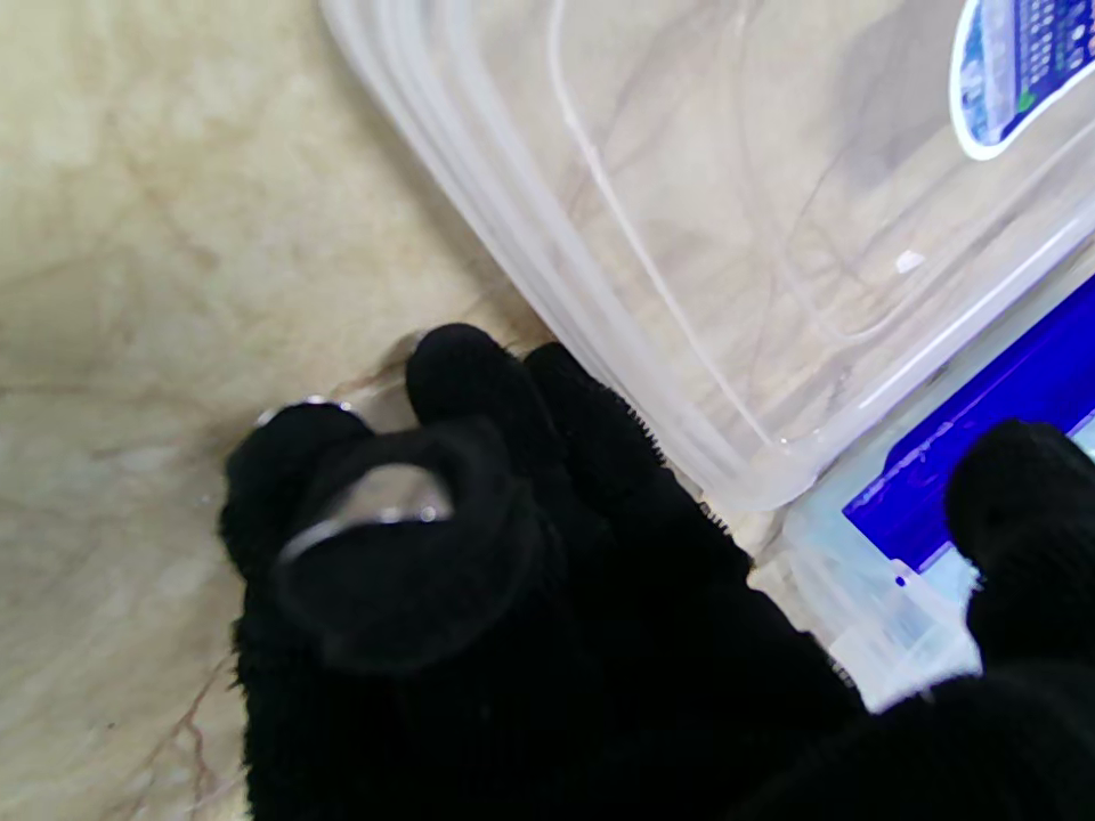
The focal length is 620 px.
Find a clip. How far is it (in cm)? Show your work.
Pixel: (1062, 376)
Edges: (1017, 340), (1088, 418)
Span in pixels = √((1088 − 1017)² + (418 − 340)²) = 105 px
Physical span ≈ 3.2 cm
Distance from the camera = focal length × physical span ÷ span in pixels = 620 × 3.2 ÷ 105 = 18.9 cm
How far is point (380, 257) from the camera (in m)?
0.095
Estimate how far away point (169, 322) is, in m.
0.085
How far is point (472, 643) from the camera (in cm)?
6.9
